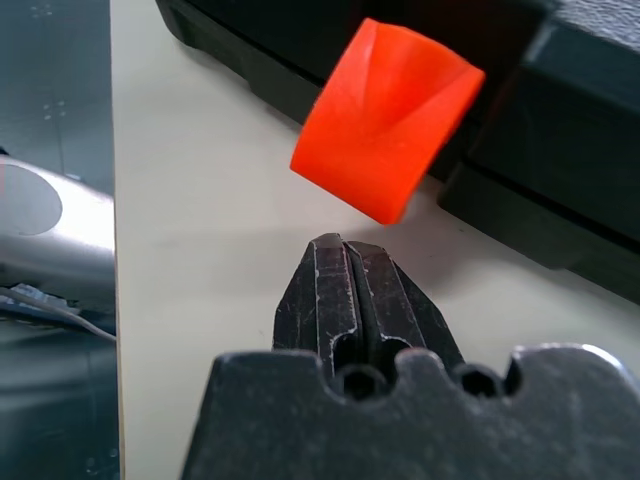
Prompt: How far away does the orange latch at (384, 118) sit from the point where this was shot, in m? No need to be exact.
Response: Measured from the camera, the orange latch at (384, 118) is 0.09 m away.

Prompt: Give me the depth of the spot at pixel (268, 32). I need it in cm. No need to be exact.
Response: The depth of the spot at pixel (268, 32) is 13 cm.

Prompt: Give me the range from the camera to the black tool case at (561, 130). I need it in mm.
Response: From the viewpoint of this photo, the black tool case at (561, 130) is 87 mm away.

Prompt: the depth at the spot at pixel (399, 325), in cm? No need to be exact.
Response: The z-distance from the camera to the spot at pixel (399, 325) is 6 cm.

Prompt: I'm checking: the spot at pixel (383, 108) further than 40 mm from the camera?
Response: yes

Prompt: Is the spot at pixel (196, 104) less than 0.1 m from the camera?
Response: no

